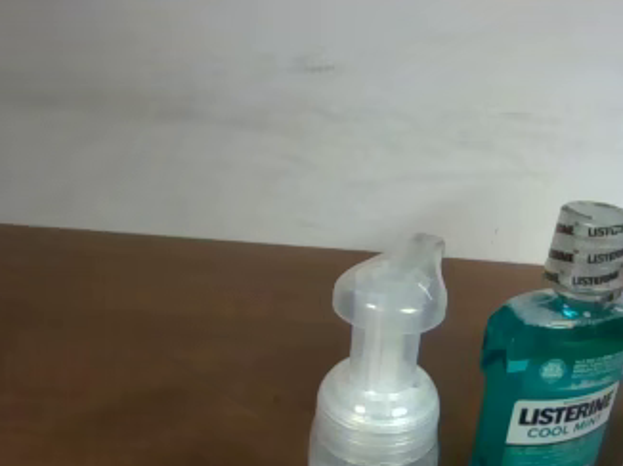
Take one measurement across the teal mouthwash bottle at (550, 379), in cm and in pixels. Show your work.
Physical span ≈ 6.1 cm
Edge pixels: (482, 358), (613, 399)
Span in pixels = √((613 − 482)² + (399 − 358)²) = 137 px
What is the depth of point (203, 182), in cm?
58.6
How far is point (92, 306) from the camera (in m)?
0.48
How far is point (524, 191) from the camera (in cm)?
60.1
